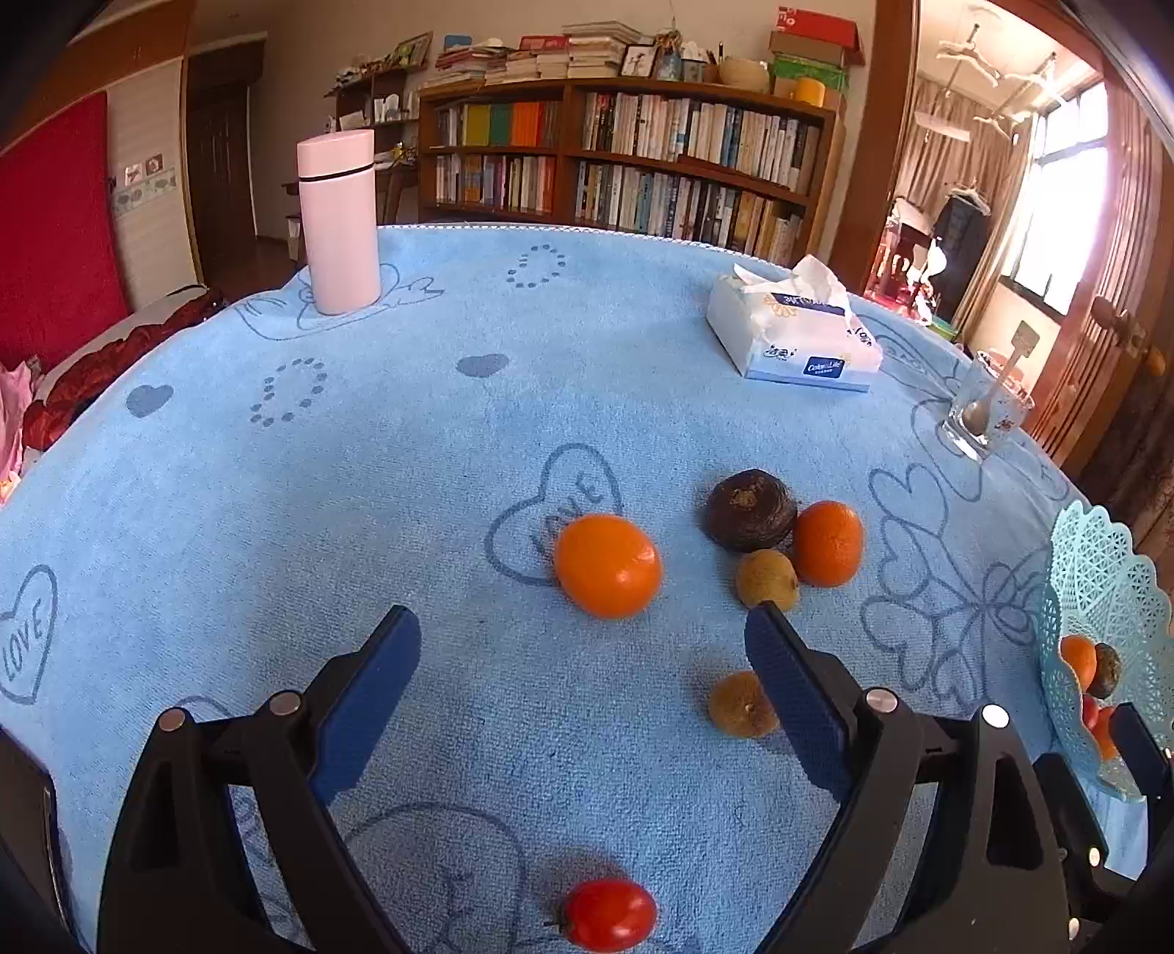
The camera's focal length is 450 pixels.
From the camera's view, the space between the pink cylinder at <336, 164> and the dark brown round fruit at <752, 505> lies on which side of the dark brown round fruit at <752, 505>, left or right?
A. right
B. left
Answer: B
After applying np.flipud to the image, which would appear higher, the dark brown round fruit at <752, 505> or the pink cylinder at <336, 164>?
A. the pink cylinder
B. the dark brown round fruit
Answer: B
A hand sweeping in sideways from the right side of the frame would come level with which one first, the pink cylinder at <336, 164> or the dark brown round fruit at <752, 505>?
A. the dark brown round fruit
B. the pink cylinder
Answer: A
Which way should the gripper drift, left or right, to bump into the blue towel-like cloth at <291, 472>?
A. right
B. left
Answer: B
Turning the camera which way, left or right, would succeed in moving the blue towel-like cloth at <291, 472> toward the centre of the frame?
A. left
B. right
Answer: A
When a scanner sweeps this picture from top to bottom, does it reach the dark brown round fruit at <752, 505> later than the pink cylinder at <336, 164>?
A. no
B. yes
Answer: B
